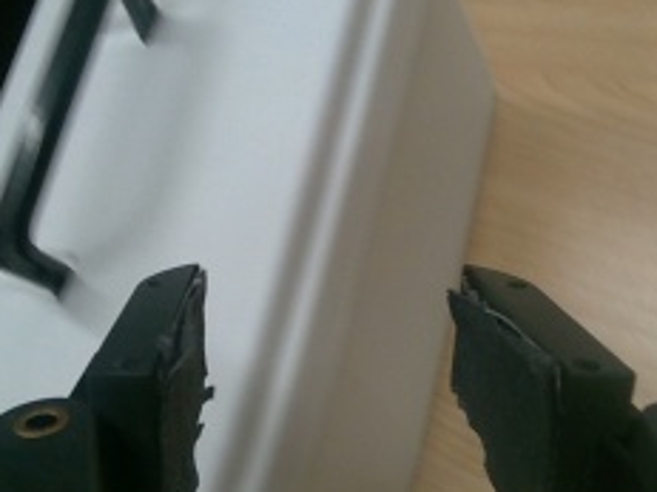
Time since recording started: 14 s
<question>Tell me how far it is between the box at <288, 223> and pixel <118, 115>. Measure in inches. Answer in a sentence.</question>
<answer>The Euclidean distance from the box at <288, 223> to pixel <118, 115> measures 3.7 in.</answer>
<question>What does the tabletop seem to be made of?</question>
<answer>It seems to be made of wood or a wood-look laminate.</answer>
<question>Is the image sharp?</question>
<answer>No, it's blurry</answer>
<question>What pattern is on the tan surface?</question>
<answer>It has a light wood-grain pattern.</answer>
<question>So how far away from us is pixel <524, 29> in this picture in inches? Answer in a sentence.</question>
<answer>From the viewpoint of this photo, pixel <524, 29> is 12.3 in away.</answer>
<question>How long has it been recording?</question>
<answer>14 seconds</answer>
